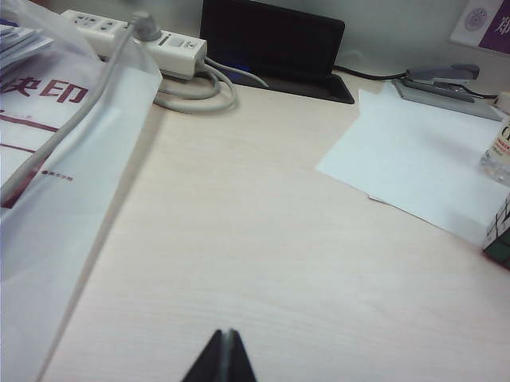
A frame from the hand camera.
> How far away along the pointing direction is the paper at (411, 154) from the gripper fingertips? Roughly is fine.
Still 0.36 meters.
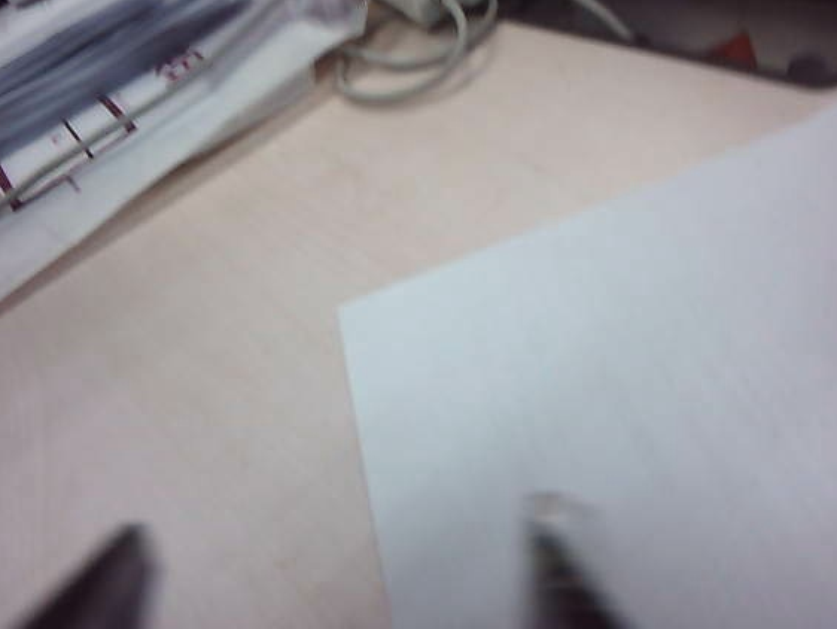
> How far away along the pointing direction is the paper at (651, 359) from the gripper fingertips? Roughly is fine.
Still 0.13 meters.
